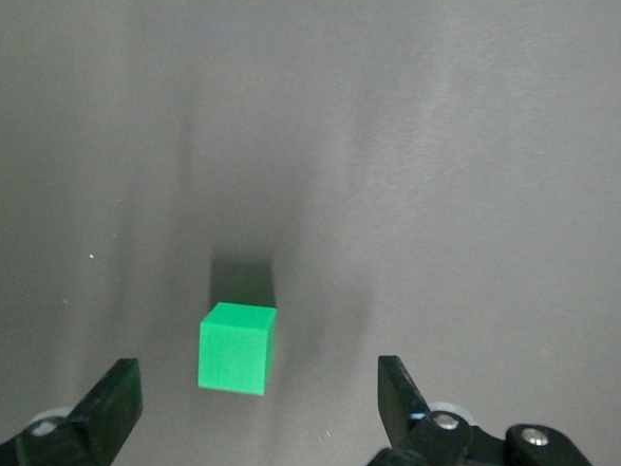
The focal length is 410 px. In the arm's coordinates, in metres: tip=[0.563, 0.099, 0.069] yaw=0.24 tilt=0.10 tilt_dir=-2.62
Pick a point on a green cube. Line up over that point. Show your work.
Green cube: pixel (237, 331)
Where the gripper would land: (274, 342)
Gap right in the picture ≈ -0.016 m
Gap up in the picture ≈ 0.010 m
Picture right, in the arm's axes = (cos(yaw), sin(yaw)) = (cos(0.24), sin(0.24)) = (0.971, 0.238)
Picture up, in the arm's axes = (-sin(yaw), cos(yaw)) = (-0.238, 0.971)
Move = gap right × picture right + gap up × picture up = -0.016 × (0.971, 0.238) + 0.010 × (-0.238, 0.971) = (-0.018, 0.006) m
Target = tip + move = (0.563, 0.099) + (-0.018, 0.006) = (0.545, 0.105) m
Distance to move = √((-0.018)² + 0.006²) = 0.019 m
Lined up before the move (within 0.02 m)? 0.019 < 0.02, so yes
